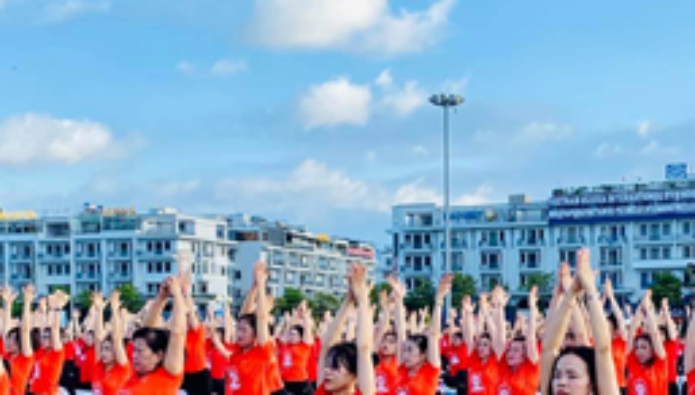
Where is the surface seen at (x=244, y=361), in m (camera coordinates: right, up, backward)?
(-0.97, -1.57, -12.24)

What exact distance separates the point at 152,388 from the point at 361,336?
198 cm

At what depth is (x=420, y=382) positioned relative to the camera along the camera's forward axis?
11.6 meters

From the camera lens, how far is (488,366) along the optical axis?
13.8 m

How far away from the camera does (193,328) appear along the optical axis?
51.9 feet

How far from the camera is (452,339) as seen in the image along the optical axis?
23.5m

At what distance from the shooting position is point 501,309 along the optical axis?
1531 cm

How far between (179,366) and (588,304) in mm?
3727

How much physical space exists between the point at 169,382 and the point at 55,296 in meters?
7.44

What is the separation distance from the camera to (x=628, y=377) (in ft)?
40.5

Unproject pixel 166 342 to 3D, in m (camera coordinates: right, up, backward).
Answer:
(-1.26, -1.02, -9.06)

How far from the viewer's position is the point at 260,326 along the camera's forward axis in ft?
38.6

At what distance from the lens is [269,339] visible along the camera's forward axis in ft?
39.9

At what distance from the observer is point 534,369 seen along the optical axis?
38.3ft

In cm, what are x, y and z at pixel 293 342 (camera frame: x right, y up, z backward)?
(-75, -203, -1788)

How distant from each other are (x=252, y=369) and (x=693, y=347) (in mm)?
4141
